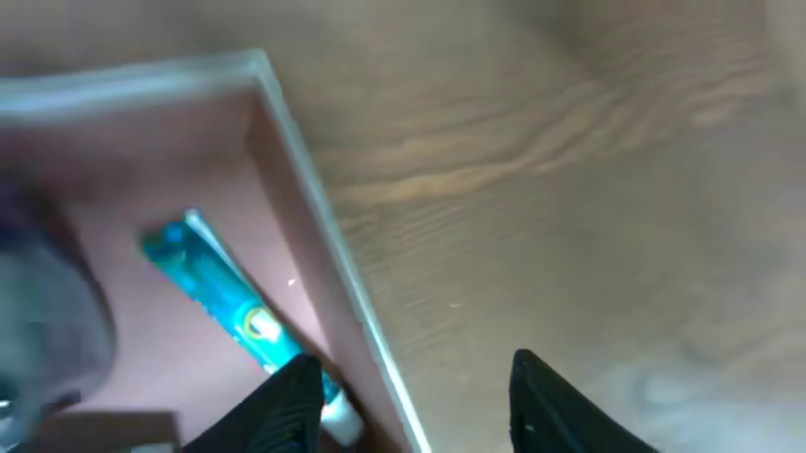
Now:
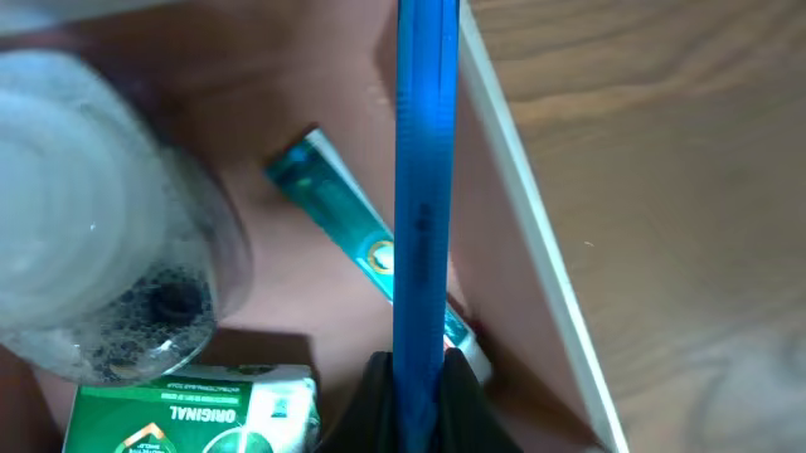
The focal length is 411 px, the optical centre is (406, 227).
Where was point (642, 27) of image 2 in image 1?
[496, 116]
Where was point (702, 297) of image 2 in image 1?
[564, 347]
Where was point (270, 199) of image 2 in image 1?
[143, 275]
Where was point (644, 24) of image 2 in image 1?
[497, 114]
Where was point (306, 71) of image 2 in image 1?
[183, 156]
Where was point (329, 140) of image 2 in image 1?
[203, 217]
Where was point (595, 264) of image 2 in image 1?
[464, 323]
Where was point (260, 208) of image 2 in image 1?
[128, 286]
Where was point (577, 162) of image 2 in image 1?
[444, 232]
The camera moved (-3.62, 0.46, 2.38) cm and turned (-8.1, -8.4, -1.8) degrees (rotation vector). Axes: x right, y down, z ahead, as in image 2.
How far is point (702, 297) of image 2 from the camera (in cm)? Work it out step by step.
In image 1: (564, 347)
Lens distortion: small
Corrected for the turn = (564, 347) rotated by (8.1, 8.4, 1.8) degrees = (628, 298)
Shift in x = 628 - 702 = -74 px
Pixels from centre = 628 - 406 = 222 px
Depth = (focal length * move right - pixels from centre * move ahead) / shift = (411 * (-3.62) - 222 * 2.38) / (-74) = (-1487.82 - 528.36) / (-74) = -2016.18 / (-74) = 27.2 cm
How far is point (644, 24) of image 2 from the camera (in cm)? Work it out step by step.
In image 1: (497, 114)
Lens distortion: small
Corrected for the turn = (497, 114) rotated by (8.1, 8.4, 1.8) degrees = (575, 46)
Shift in x = 575 - 644 = -69 px
Pixels from centre = 575 - 406 = 169 px
Depth = (focal length * move right - pixels from centre * move ahead) / shift = (411 * (-3.62) - 169 * 2.38) / (-69) = (-1487.82 - 402.22) / (-69) = -1890.04 / (-69) = 27.4 cm
